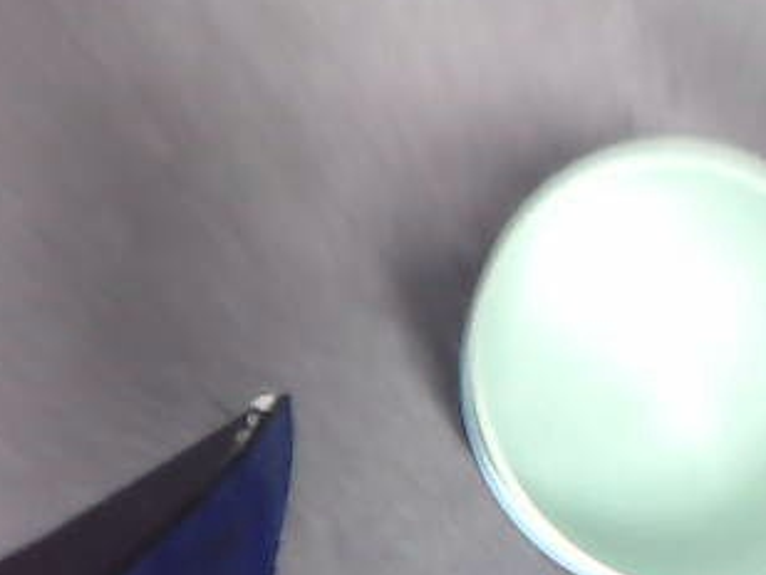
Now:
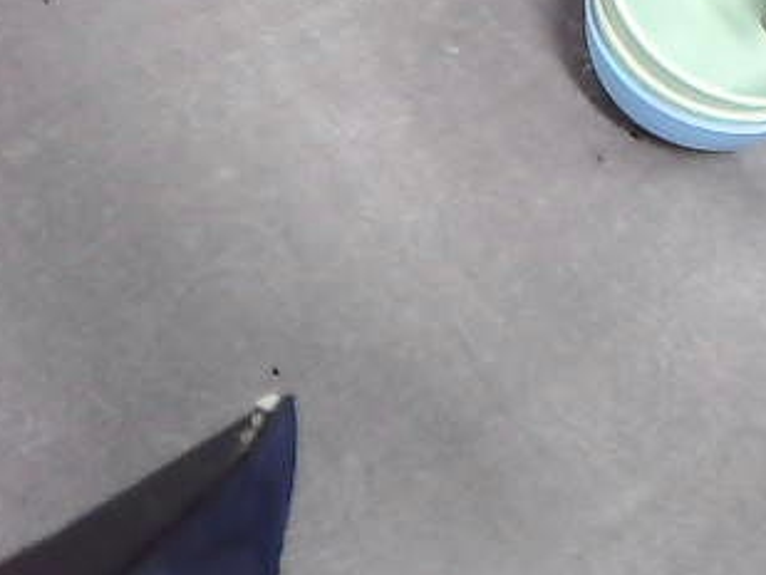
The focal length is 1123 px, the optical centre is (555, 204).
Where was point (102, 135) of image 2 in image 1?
[6, 88]
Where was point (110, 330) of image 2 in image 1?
[18, 351]
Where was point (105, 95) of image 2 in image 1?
[9, 34]
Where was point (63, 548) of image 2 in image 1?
on the gripper
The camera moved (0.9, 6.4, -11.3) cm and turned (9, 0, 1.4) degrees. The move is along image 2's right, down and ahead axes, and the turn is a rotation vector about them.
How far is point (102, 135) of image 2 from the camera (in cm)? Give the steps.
In image 1: (6, 88)
Lens distortion: small
Corrected for the turn = (6, 88) rotated by (-9, 0, -1.4) degrees = (7, 278)
Shift in y = 278 - 135 = 143 px
Pixels from centre = 278 - 204 = 74 px
Depth = (focal length × move down - pixels from centre × move ahead) / shift = (1123 × 6.4 - 74 × (-11.3)) / 143 = (7187.2 - (-836.2)) / 143 = 8023.4 / 143 = 56.1 cm
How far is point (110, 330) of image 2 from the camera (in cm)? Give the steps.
In image 1: (18, 351)
Lens distortion: small
Corrected for the turn = (18, 351) rotated by (-9, 0, -1.4) degrees = (5, 550)
Shift in y = 550 - 330 = 220 px
Pixels from centre = 550 - 204 = 346 px
Depth = (focal length × move down - pixels from centre × move ahead) / shift = (1123 × 6.4 - 346 × (-11.3)) / 220 = (7187.2 - (-3909.8)) / 220 = 11097 / 220 = 50.4 cm
